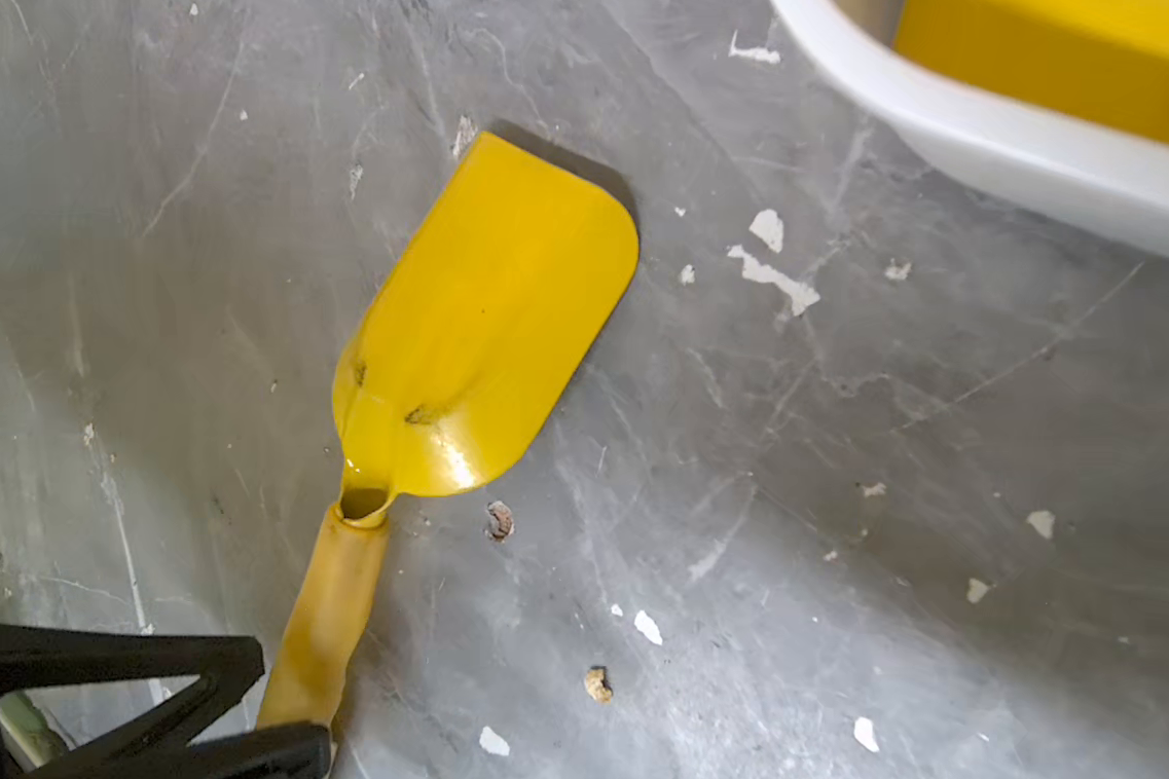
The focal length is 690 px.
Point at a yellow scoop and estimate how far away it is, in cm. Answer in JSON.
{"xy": [514, 270], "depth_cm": 17.1}
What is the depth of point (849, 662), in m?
0.155
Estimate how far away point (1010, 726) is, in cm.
14.1
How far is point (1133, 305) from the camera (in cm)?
13.2
